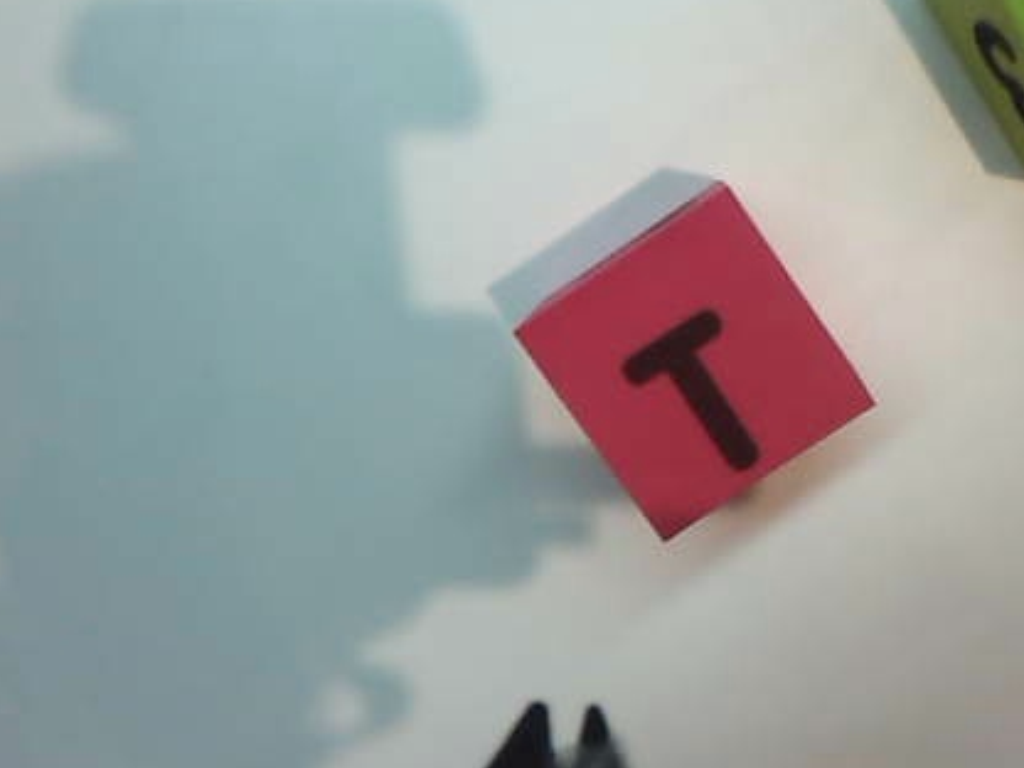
Q1. What's the pinkish-red block near 685,350's width? Measure in millimeters.
A1. 49 millimeters

